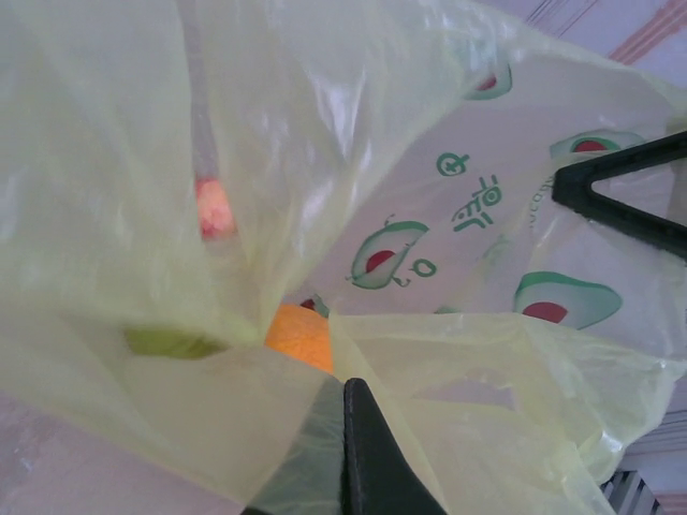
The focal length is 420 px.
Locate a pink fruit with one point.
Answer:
[215, 209]

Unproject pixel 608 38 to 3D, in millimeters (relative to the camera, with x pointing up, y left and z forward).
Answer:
(250, -311, 478)

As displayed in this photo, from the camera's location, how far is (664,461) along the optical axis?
1.825 ft

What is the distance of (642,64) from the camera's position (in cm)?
46.6

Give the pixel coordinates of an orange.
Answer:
(303, 335)

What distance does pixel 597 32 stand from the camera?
483 millimetres

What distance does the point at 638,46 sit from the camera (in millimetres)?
462

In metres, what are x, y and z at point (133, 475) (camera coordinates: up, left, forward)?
(-0.160, 0.149, 0.300)

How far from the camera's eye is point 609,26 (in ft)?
1.55

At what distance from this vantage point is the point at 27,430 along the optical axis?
0.28 m

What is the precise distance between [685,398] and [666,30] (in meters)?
0.44

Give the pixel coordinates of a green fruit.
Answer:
(172, 343)

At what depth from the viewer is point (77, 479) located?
28.3 centimetres

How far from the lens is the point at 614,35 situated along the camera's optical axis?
18.63 inches
